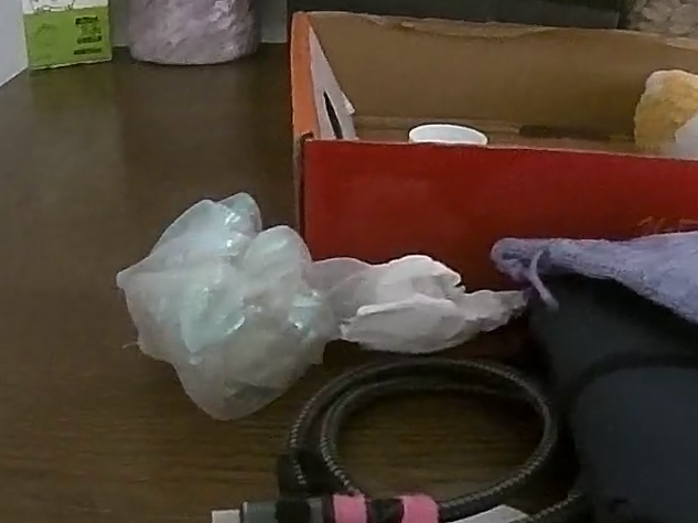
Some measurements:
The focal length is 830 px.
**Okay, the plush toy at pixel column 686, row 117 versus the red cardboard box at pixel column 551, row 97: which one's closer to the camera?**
The plush toy.

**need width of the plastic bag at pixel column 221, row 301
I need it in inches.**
2.3 inches.

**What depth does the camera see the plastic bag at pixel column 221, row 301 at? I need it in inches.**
9.0 inches.

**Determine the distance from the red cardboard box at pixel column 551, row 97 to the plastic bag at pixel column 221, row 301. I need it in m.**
0.329 meters.

